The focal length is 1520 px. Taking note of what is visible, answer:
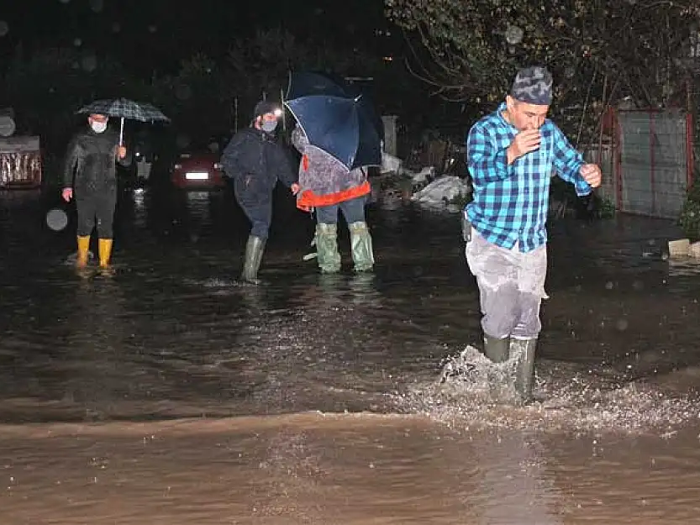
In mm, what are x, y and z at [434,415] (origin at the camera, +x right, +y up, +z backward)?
(453, -816, -8118)

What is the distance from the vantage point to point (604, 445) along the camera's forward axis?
7.42 m

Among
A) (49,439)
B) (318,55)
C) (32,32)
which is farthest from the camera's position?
(32,32)

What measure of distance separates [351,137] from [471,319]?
10.5 ft

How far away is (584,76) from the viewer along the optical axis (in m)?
23.0

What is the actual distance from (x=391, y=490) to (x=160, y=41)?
59470mm

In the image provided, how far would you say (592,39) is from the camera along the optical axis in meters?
20.8

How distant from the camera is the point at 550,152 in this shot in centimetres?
807

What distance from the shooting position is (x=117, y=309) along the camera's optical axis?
41.7ft

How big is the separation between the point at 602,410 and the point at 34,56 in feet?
157

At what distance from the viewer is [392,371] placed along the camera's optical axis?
9560mm

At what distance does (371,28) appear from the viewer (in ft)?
178

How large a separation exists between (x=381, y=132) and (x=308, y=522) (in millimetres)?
9696

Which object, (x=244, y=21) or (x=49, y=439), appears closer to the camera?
(x=49, y=439)

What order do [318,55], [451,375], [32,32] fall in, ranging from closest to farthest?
1. [451,375]
2. [318,55]
3. [32,32]

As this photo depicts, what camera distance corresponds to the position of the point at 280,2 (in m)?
60.8

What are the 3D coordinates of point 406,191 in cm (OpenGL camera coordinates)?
(107, 134, -2883)

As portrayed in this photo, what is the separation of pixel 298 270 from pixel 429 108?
21.1 m

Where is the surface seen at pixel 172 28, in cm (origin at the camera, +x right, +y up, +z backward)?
(-755, 995, -6464)

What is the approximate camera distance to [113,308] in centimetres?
1277

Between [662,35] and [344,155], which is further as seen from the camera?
[662,35]

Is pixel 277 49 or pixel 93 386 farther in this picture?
pixel 277 49

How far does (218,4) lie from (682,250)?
49.9 metres
